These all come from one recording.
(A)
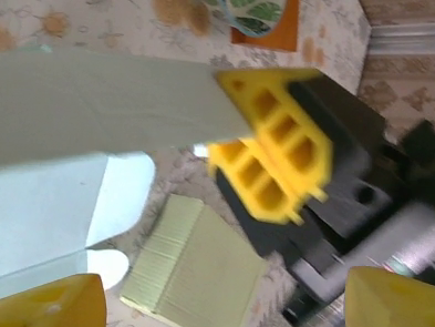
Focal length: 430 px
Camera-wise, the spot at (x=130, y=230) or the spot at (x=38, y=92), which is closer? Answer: The spot at (x=38, y=92).
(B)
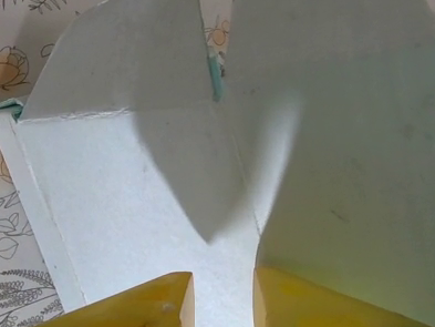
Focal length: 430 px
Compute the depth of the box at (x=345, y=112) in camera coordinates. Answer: About 7.9 cm.
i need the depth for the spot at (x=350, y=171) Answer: About 8.1 cm.
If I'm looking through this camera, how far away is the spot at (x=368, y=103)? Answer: About 7.9 cm.
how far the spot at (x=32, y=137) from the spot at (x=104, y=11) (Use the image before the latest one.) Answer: About 26.5 cm.
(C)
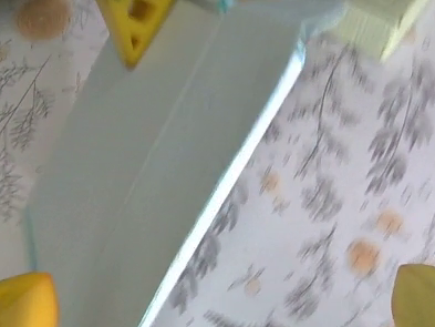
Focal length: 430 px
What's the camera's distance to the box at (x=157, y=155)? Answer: About 15.0 cm.
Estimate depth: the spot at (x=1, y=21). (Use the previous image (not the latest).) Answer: About 18.4 cm.
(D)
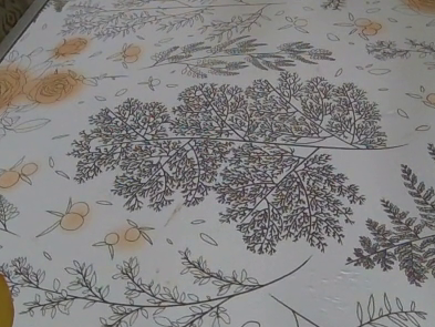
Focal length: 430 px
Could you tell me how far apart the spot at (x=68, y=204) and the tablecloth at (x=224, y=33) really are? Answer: About 14.1 cm.
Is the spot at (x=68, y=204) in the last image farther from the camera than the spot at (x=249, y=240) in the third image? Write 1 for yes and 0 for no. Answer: 0
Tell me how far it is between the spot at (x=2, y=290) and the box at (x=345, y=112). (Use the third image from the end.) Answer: About 17.5 cm.
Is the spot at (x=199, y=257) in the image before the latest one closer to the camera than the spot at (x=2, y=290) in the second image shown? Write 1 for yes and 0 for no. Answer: 0
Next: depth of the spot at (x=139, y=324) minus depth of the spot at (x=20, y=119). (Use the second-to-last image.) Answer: About -16.4 cm.
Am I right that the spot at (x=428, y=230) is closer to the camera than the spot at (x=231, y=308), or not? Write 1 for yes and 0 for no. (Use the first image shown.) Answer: 1
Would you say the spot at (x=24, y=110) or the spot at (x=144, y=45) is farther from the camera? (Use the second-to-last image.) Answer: The spot at (x=24, y=110).
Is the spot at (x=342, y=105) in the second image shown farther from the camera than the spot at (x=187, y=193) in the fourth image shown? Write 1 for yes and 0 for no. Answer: 0
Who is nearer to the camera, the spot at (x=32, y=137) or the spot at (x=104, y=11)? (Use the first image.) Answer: The spot at (x=32, y=137).
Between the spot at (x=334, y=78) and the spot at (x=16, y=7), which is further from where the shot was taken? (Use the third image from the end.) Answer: The spot at (x=16, y=7).
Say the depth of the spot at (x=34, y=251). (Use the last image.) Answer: About 18.9 cm.
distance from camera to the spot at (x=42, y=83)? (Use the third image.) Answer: About 31.0 cm.
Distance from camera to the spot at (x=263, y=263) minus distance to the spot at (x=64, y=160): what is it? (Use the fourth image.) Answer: About -4.8 cm.
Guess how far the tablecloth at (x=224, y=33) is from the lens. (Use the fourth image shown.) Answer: About 26.8 cm.
